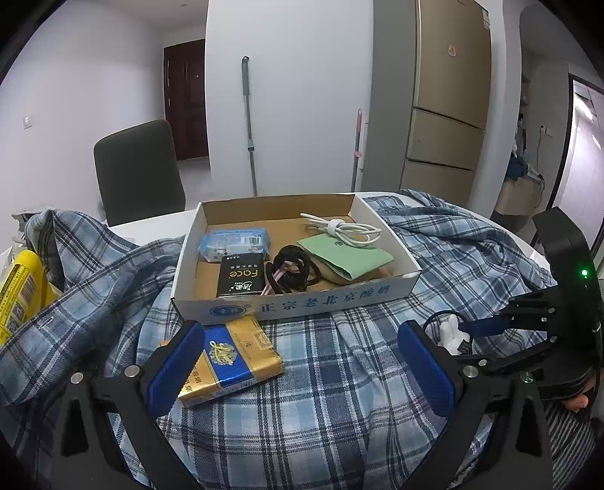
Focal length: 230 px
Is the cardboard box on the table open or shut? The box is open at the top, with its contents showing.
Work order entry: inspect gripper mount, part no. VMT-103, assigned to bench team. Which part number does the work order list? VMT-103
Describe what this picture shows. An open cardboard box holding cables and small packages sits on a table covered with a rumpled plaid cloth, with gripper jaws in the foreground and another robotic device at the right.
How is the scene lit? Fairly even, soft indoor light
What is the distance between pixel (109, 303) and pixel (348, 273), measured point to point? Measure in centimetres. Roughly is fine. about 23 cm
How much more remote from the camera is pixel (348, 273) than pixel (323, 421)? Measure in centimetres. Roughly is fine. about 9 cm
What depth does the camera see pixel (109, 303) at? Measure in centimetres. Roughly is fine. about 15 cm
